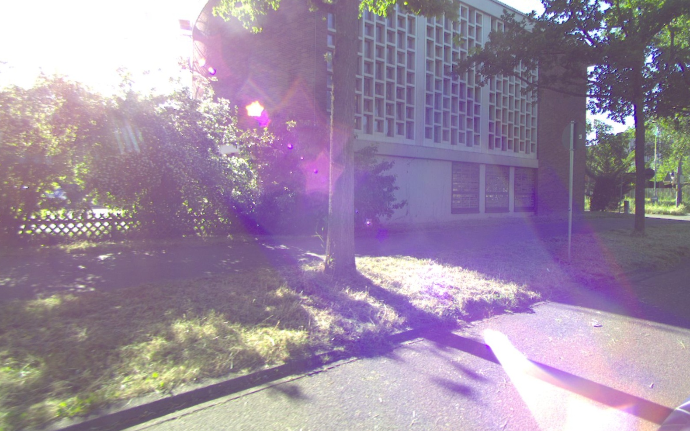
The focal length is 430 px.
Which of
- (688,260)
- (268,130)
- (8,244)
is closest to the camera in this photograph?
(8,244)

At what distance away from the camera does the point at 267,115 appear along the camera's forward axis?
16030mm

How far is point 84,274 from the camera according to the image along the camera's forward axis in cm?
689

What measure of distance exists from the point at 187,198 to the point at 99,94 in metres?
3.14

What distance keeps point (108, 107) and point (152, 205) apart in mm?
2662

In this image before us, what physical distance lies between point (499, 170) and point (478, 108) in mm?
3306

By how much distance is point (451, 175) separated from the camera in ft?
63.6

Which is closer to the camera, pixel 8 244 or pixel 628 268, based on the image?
pixel 628 268

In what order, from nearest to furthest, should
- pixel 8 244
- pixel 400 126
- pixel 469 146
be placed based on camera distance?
1. pixel 8 244
2. pixel 400 126
3. pixel 469 146

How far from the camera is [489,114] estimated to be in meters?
20.8

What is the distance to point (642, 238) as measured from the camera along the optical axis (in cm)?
1277

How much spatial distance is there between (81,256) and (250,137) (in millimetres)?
7336

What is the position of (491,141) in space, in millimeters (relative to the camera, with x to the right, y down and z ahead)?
(7254, -3540, 21378)

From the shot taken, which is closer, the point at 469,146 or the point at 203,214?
the point at 203,214

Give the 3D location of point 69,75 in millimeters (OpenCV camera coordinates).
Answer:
(-6081, -2983, 9419)

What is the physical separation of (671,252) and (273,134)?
11215 mm

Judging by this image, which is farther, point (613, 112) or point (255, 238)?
point (613, 112)

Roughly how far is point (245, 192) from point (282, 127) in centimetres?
377

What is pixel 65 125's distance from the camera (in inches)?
377

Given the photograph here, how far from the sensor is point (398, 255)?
887 centimetres

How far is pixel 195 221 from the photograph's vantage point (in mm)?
12270

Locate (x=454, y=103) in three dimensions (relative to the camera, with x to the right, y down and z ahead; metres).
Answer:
(4.98, -4.92, 19.56)

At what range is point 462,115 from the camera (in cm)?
2000
